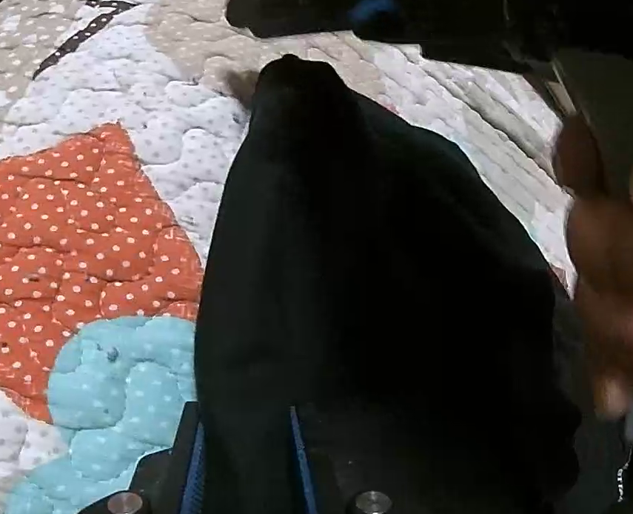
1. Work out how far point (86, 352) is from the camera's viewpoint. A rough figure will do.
Point (86, 352) has a depth from the camera of 11 centimeters.
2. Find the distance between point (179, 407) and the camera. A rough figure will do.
Looking through the camera, point (179, 407) is about 12 centimeters away.
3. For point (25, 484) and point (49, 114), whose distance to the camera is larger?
Checking point (25, 484) against point (49, 114), the farther from the camera turns out to be point (49, 114).
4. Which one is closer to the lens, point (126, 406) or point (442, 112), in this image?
Looking at point (126, 406) and point (442, 112), what sits nearer the lens is point (126, 406).
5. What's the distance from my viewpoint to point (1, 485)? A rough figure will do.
The estimated depth of point (1, 485) from the camera is 8 centimeters.
